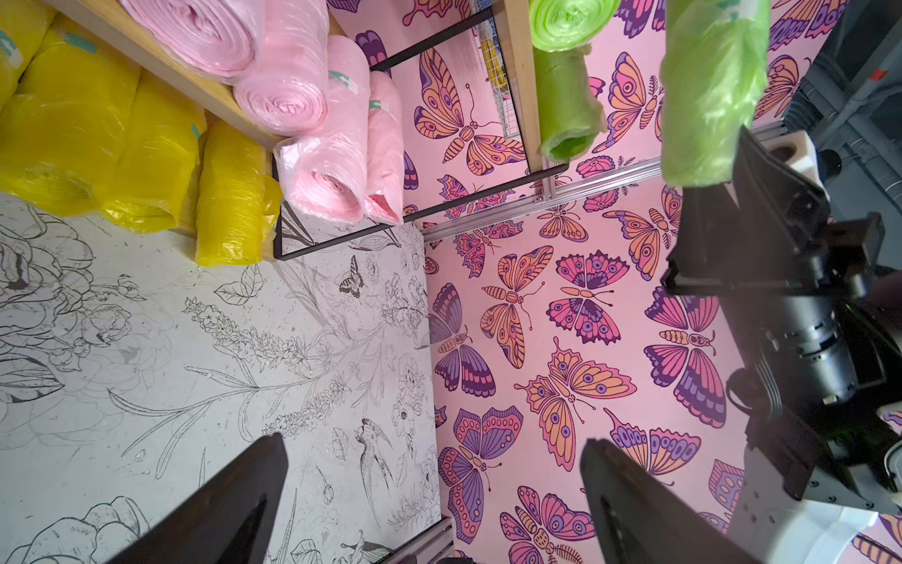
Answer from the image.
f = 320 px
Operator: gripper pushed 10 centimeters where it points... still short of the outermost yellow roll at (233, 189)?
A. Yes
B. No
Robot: A
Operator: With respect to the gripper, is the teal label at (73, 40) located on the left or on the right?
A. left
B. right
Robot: A
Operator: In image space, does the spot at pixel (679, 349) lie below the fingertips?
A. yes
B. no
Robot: B
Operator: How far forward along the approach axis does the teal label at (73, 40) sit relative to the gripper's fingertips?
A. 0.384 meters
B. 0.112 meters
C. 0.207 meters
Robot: C
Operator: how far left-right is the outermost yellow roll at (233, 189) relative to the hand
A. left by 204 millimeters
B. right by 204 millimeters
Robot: A
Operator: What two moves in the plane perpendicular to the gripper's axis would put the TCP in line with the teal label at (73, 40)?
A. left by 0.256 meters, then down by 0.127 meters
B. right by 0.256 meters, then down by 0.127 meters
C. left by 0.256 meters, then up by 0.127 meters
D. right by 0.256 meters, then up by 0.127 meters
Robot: C
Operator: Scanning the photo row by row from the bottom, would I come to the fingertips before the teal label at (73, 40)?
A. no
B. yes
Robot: B
